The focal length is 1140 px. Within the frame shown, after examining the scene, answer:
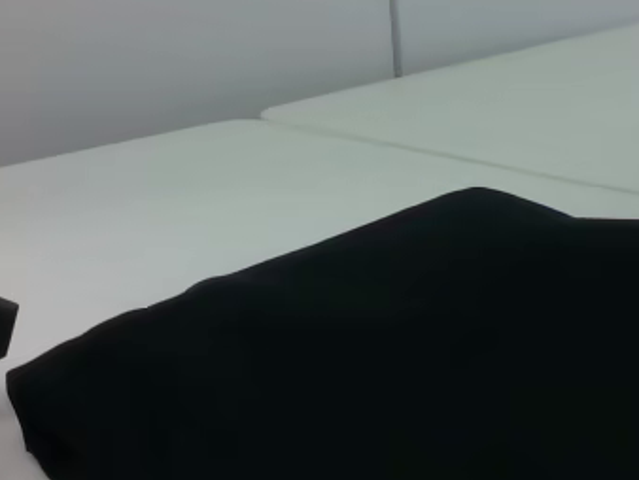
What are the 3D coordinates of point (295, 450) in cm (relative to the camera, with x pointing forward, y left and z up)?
(37.4, 0.7, -6.7)

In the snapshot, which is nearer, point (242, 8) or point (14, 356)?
point (14, 356)

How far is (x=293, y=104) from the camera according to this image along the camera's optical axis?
0.940m

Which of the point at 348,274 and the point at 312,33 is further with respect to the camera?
the point at 312,33

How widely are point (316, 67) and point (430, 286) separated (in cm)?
54.9

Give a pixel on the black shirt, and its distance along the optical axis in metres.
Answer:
(579, 403), 0.384 metres

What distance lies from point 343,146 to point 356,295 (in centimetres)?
29.5

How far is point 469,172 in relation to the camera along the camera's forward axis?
0.687m

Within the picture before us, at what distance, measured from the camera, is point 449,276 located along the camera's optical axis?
1.680ft

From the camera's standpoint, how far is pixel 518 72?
99.1 cm

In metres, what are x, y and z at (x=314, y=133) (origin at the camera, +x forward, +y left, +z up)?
(0.831, 0.004, 0.078)

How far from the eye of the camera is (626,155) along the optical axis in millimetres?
691

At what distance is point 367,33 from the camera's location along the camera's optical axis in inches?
40.91

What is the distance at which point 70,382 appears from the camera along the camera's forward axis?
1.449ft

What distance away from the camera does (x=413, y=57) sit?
1071 millimetres

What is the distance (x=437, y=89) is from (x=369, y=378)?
1.828ft

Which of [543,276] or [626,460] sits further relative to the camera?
[543,276]

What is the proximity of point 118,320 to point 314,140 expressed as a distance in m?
0.340
